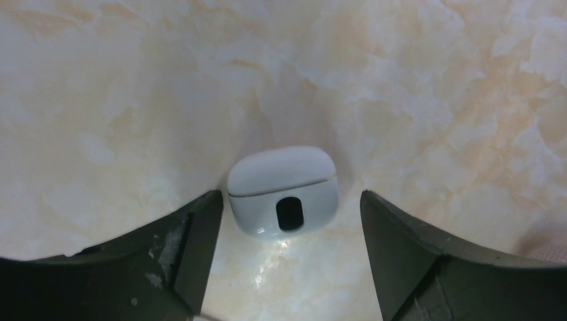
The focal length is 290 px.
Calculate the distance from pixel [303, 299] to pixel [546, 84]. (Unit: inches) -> About 7.5 inches apart.
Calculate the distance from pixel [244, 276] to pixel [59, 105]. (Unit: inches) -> About 5.0 inches apart.
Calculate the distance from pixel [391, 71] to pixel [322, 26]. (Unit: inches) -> About 1.7 inches apart.
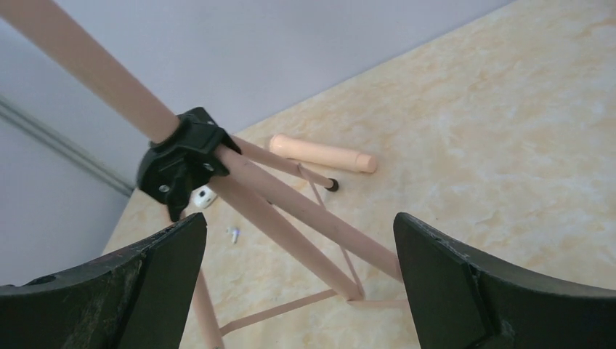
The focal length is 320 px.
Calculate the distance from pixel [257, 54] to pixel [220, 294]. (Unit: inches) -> About 17.8 inches apart.
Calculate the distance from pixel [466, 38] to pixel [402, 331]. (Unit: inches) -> About 19.4 inches apart.
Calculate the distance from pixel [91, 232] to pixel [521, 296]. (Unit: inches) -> About 38.0 inches apart.
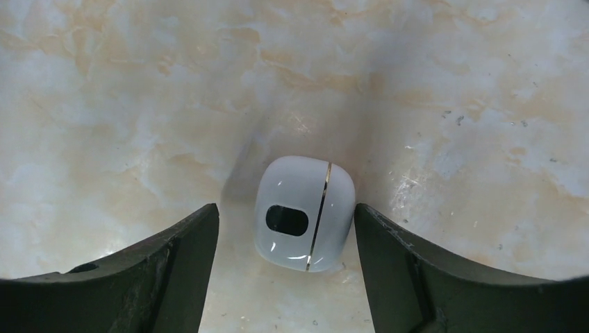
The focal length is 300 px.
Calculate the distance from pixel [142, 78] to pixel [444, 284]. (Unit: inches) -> About 6.1 inches apart.
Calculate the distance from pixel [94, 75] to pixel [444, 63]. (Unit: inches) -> About 6.7 inches apart.
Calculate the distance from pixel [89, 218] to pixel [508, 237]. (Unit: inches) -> About 8.8 inches apart.
